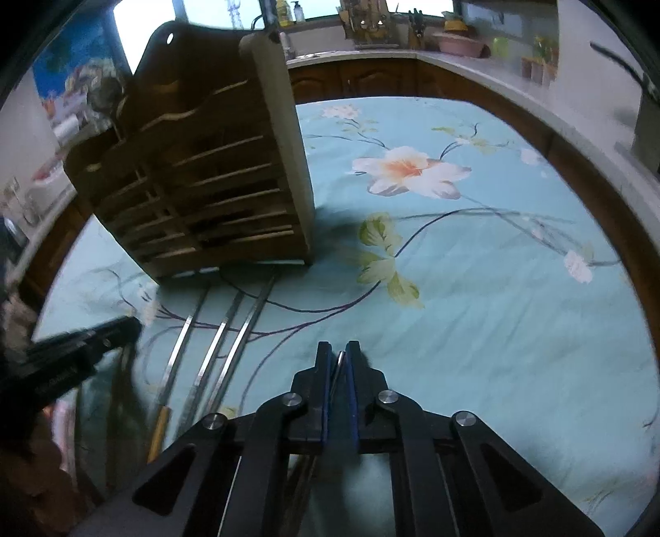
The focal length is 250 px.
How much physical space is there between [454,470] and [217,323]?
0.147 metres

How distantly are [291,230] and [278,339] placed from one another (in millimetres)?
62

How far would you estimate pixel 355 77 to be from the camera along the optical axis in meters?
0.884

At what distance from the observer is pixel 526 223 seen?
0.513ft

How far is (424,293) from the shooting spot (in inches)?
5.44

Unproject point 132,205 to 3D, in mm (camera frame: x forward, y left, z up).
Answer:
(115, 126, 49)

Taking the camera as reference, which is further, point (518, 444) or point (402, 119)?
point (402, 119)

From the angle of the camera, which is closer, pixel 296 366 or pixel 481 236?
pixel 296 366

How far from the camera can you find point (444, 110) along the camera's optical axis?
12.22 inches

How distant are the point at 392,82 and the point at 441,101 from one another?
32.48 inches

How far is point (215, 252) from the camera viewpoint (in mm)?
155

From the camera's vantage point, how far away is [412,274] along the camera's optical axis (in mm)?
147

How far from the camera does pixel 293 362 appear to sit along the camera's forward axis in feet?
0.416

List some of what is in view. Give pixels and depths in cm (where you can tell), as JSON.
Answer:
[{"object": "wooden counter", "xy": [371, 79], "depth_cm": 88.8}, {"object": "slatted wooden utensil rack", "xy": [206, 165], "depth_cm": 10.4}, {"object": "thin silver utensil handle", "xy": [339, 358]}, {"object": "turquoise floral tablecloth", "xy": [474, 290], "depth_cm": 13.4}]

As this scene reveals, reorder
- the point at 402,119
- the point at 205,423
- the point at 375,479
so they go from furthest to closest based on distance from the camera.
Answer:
the point at 402,119 → the point at 375,479 → the point at 205,423

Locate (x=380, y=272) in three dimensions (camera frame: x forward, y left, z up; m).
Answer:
(0.151, -0.028, 0.007)

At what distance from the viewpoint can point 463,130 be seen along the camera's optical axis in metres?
0.260
